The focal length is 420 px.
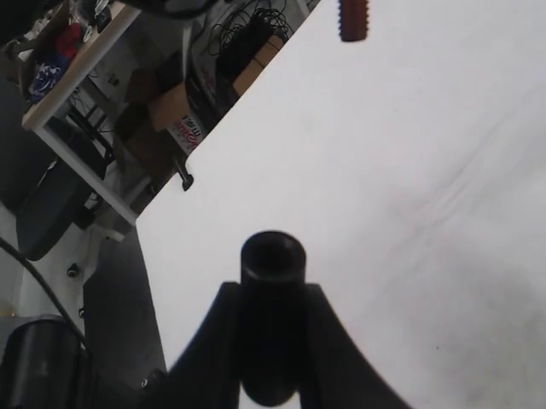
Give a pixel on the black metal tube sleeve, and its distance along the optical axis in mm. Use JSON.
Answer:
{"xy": [270, 260], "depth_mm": 102}

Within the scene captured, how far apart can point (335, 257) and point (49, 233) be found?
1296 mm

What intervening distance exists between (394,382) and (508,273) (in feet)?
0.33

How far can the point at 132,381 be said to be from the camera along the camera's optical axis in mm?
425

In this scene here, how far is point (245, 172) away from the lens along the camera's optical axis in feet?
1.62

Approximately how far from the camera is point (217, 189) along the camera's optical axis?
1.669 feet

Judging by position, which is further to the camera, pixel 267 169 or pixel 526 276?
pixel 267 169

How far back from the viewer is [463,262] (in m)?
0.28

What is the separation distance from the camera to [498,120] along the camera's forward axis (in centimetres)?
32.7

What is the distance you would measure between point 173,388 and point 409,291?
10.05 inches

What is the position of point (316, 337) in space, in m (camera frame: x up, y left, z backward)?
(-0.031, -0.008, -0.086)

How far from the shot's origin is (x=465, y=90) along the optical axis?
1.178ft

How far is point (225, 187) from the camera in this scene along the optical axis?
501mm

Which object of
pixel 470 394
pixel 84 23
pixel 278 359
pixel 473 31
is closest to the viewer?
pixel 278 359

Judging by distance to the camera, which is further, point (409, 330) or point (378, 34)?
point (378, 34)

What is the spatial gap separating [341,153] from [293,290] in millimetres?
326

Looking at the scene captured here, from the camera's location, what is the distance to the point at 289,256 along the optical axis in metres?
0.10

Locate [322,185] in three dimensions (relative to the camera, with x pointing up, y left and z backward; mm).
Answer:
(2, -44, -408)
